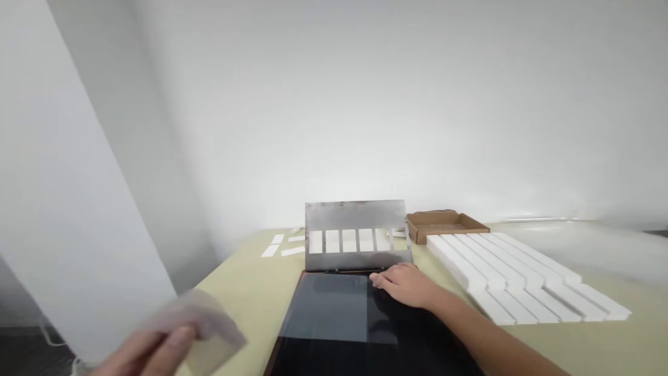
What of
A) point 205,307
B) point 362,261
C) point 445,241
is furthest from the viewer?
point 445,241

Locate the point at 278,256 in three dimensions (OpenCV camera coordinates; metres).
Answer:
(-0.176, 0.294, 0.646)

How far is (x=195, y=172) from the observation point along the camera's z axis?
0.756m

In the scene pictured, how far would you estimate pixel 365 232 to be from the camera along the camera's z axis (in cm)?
53.0

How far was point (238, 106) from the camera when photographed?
844 millimetres

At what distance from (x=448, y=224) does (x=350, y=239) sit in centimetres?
51.2

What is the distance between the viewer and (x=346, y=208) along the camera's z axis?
54.7 centimetres

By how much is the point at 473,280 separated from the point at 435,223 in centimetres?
38.7

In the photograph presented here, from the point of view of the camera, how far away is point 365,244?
0.522 metres

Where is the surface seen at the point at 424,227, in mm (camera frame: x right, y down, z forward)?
(368, 215, 755)

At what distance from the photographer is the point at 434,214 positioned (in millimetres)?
756

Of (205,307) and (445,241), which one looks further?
(445,241)

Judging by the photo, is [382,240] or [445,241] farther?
[445,241]

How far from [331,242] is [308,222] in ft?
0.319

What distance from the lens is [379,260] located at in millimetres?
507

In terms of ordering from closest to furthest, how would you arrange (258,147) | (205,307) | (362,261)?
1. (205,307)
2. (362,261)
3. (258,147)

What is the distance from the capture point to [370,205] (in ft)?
1.766

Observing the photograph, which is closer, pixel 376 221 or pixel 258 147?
pixel 376 221

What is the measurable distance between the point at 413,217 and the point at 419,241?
14.3 centimetres

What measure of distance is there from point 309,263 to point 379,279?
0.731 feet

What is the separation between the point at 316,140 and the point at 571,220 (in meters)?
1.284

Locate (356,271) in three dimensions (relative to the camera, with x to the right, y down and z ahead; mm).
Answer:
(60, 292, 502)

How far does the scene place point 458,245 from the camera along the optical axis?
0.539m
